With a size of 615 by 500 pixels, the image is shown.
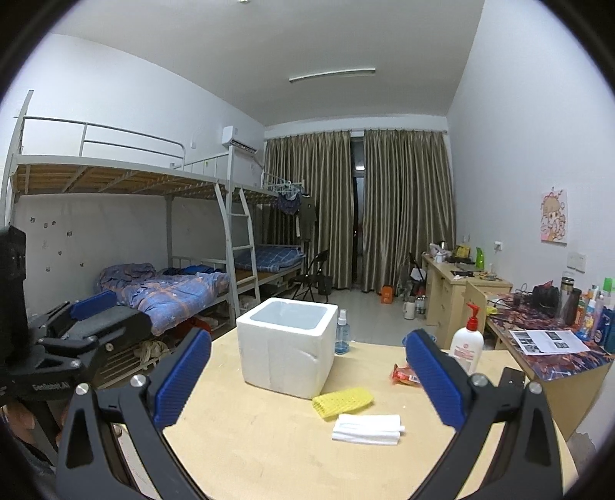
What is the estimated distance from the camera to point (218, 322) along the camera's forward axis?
88.58 inches

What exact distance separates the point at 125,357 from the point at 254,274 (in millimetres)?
1444

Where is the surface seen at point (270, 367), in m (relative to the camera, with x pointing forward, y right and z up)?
(0.441, -0.075, -0.214)

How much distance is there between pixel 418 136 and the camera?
124.79 inches

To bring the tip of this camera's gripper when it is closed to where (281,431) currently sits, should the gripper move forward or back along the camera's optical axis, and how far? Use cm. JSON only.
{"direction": "forward", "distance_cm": 20.8}

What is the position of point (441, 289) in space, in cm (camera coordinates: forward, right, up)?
(228.8, 146.6, -29.6)

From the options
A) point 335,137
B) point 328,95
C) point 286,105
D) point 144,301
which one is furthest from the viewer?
point 335,137

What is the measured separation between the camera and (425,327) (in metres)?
2.358

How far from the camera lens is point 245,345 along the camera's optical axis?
45.1cm

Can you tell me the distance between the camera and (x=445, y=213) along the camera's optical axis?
317.6 centimetres

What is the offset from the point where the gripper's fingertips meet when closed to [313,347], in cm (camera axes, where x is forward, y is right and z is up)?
(27.7, 0.9, -11.7)

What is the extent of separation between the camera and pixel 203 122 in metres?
2.656

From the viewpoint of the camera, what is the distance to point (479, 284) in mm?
1400

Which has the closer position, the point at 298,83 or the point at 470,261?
the point at 470,261

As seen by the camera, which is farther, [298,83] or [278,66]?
[298,83]

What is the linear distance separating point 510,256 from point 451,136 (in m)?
2.533

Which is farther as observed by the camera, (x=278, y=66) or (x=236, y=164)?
(x=236, y=164)

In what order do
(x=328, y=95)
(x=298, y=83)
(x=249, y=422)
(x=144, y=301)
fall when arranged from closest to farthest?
(x=249, y=422)
(x=144, y=301)
(x=298, y=83)
(x=328, y=95)

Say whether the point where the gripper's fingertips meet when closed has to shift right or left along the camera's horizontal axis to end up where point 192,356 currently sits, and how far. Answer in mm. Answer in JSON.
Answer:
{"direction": "left", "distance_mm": 51}

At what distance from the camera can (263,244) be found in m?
4.117

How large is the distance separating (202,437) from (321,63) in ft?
10.837

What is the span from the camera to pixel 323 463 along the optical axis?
0.265 meters

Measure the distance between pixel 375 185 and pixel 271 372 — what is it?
3.606 metres

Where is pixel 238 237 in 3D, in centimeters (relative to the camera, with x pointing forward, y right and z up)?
(367.3, -111.0, 38.9)

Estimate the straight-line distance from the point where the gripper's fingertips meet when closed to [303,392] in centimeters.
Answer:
37.6

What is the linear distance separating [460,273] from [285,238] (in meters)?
3.065

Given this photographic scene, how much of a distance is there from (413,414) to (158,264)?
107.67 inches
